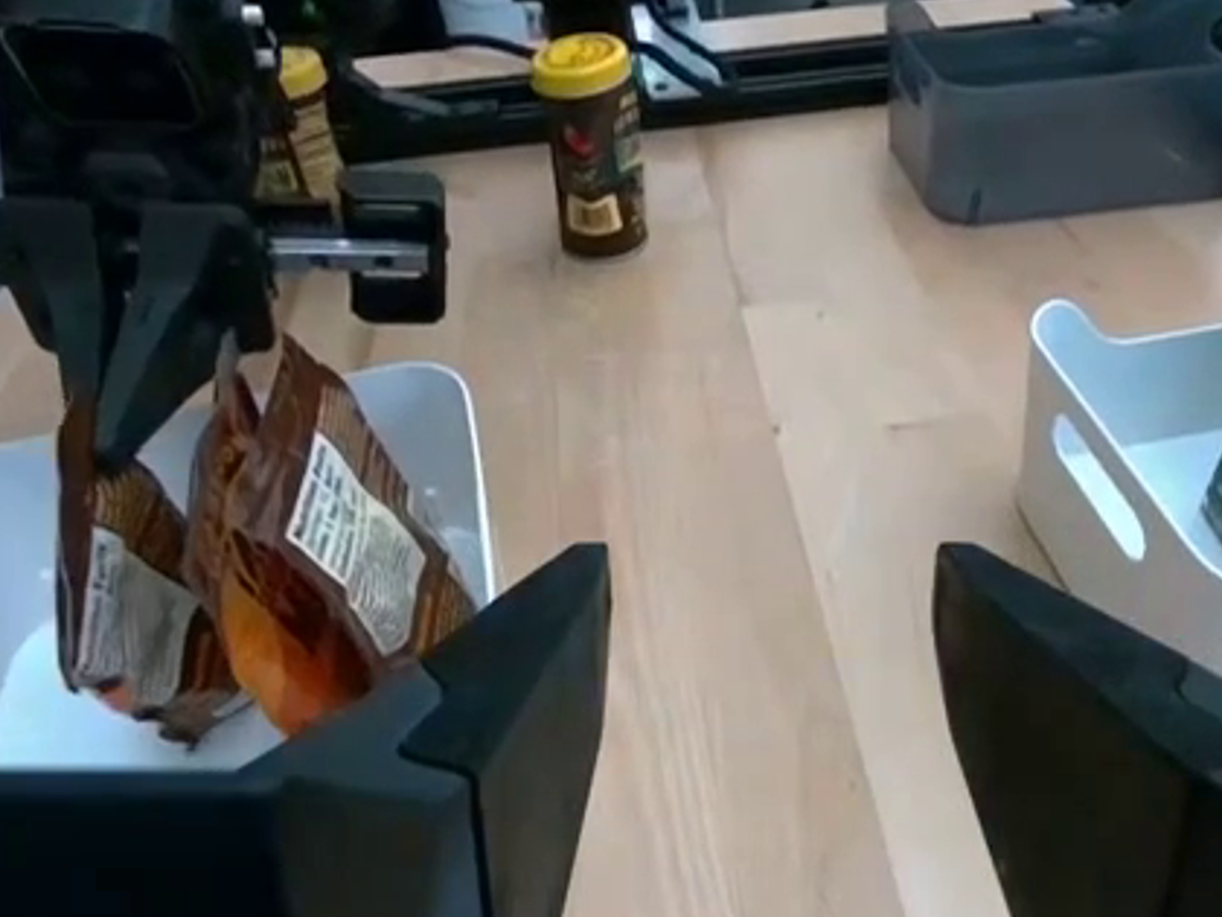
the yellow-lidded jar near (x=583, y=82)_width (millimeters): 46
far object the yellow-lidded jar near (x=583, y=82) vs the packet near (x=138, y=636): yellow-lidded jar
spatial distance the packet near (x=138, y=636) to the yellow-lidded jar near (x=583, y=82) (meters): 0.31
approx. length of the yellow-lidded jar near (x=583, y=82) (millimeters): 110
